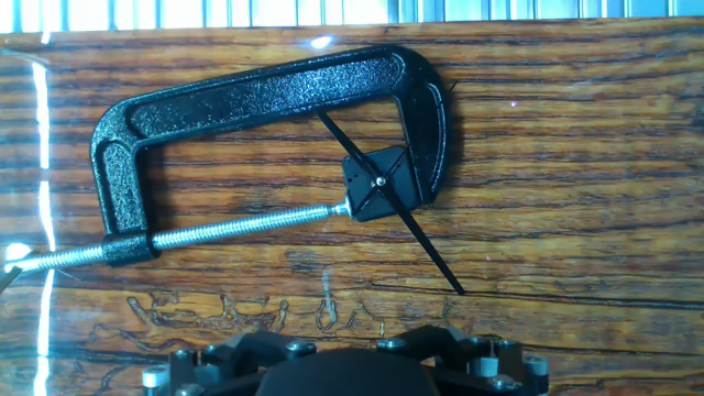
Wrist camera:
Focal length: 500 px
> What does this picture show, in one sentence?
A black C-clamp with a silver threaded screw lies on a wood-grained surface, with a small black square device with long thin black hands between its jaws.
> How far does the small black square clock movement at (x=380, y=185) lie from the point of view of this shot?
Around 38.1cm.
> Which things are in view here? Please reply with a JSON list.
["black C-clamp", "small black square device with thin hands", "brown wood-grained surface", "dark robot gripper", "pale ridged strip"]
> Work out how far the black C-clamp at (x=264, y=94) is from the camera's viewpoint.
Estimated at 40.0cm.
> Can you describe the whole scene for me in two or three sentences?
A black C-clamp rests on a brown wooden surface with strong dark grain, and a small square black device with long thin hands sits at the end of its silver screw. Part of a dark robot gripper shows at the bottom edge. A bright, ridged, pale strip runs along the top, and a streak of light falls down the left side.
